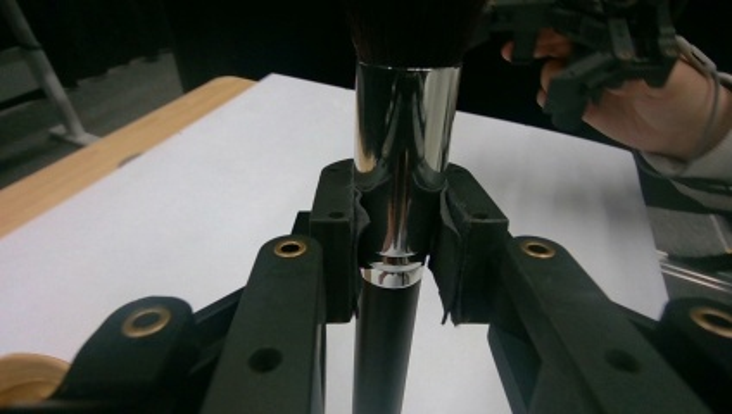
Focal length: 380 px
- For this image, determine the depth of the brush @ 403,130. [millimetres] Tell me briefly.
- The z-distance from the camera to the brush @ 403,130 is 78 mm.
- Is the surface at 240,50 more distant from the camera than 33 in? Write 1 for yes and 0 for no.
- 1
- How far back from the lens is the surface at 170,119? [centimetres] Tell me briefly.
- The estimated depth of the surface at 170,119 from the camera is 49.1 cm.
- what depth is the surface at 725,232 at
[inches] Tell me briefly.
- Relative to the camera, the surface at 725,232 sits at a depth of 49.2 in.
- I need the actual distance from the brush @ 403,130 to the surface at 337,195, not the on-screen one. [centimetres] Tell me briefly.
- Straight-line distance, the brush @ 403,130 to the surface at 337,195: 2.2 cm.
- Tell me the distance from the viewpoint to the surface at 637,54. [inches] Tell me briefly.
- From the lens, the surface at 637,54 is about 8.7 in away.
